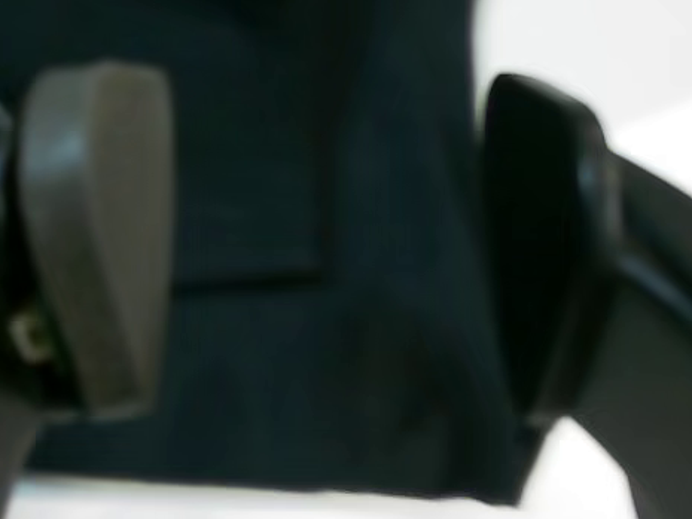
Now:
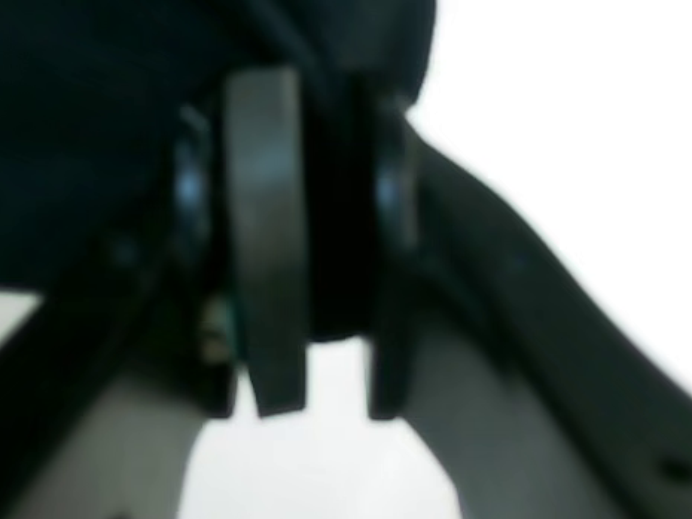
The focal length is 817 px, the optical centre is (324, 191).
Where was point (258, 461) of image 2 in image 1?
out of view
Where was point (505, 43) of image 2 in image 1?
out of view
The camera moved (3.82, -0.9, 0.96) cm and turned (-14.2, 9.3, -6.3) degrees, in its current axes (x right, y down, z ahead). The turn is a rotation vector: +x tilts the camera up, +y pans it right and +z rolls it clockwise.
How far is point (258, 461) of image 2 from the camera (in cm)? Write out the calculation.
Same point in image 1: out of view, so can't triangulate
Depth ≈ 21.3 cm
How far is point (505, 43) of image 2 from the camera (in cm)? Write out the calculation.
Same point in image 1: out of view, so can't triangulate
Depth ≈ 23.9 cm
